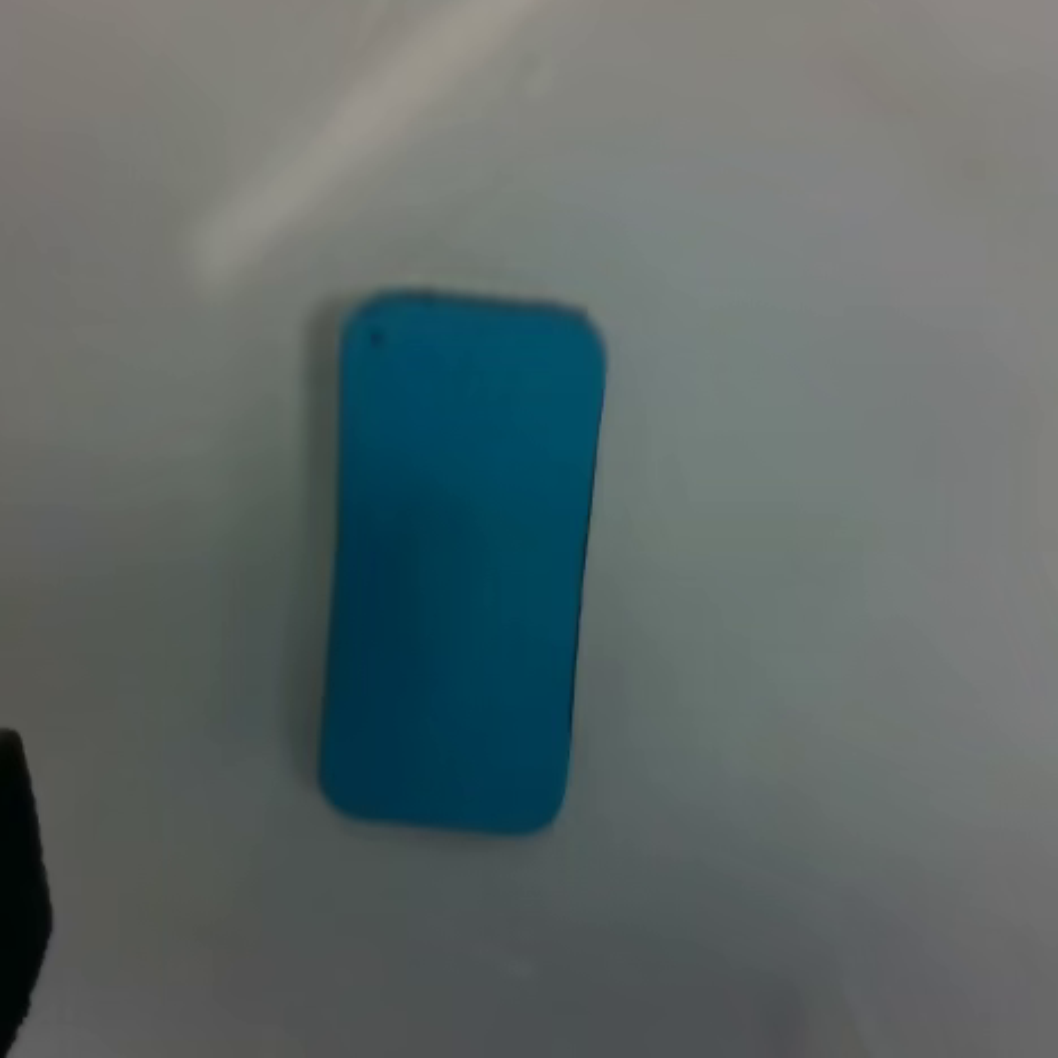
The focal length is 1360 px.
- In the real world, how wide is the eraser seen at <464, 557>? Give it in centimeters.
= 4.6
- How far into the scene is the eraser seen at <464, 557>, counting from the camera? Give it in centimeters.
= 25.2
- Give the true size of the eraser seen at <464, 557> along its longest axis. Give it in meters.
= 0.102
